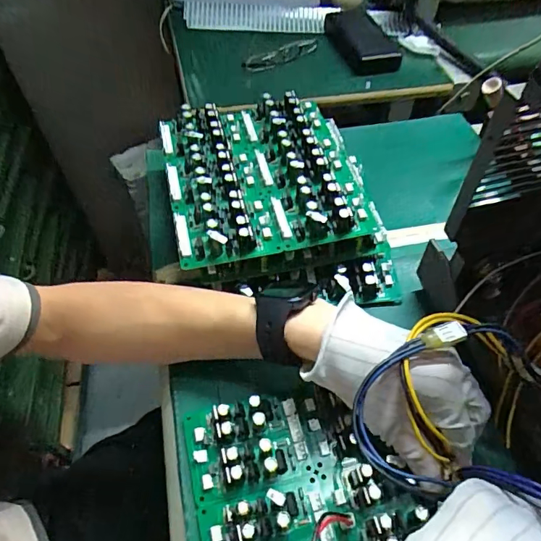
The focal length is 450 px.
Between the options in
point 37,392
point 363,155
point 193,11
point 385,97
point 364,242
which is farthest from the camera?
point 37,392

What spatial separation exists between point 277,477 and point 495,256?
0.774ft

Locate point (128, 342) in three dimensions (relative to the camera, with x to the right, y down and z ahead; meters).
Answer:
(-0.112, 0.057, 0.356)

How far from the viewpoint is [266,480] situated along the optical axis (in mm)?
318

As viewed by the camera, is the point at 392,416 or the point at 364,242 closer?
the point at 392,416

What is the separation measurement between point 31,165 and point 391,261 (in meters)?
0.898

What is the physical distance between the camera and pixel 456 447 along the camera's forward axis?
0.933 feet

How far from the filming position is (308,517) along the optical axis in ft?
0.984

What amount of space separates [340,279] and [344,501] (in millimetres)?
185

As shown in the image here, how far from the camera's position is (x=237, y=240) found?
1.259ft

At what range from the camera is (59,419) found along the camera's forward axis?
106.2 centimetres

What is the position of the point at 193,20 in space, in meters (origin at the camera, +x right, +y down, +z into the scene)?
(-0.126, -0.410, 0.768)

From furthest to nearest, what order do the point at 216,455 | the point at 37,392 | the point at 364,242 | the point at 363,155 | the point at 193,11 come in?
the point at 37,392 > the point at 193,11 > the point at 363,155 > the point at 364,242 > the point at 216,455

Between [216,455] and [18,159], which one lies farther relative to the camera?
[18,159]

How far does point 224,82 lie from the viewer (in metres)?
0.747

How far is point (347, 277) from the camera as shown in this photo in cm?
40.7

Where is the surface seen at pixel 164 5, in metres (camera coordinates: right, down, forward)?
(-0.178, -0.442, 0.784)

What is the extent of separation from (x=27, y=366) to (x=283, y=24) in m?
0.780

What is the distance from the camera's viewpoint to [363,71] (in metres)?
0.714

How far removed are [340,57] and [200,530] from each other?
0.652 metres

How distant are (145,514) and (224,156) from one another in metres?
0.424

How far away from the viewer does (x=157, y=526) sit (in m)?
0.515

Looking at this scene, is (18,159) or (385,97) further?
(18,159)
